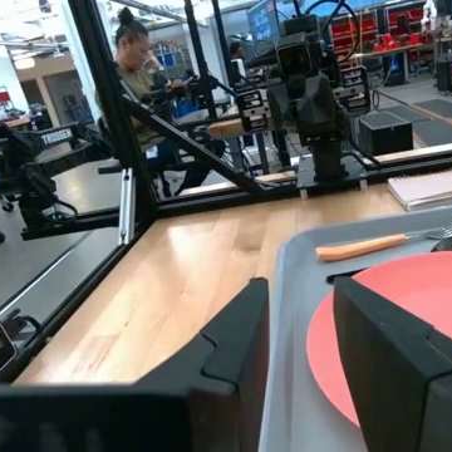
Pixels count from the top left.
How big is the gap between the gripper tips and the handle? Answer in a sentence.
From the fingertips, the distance to the handle comes to 16.0 inches.
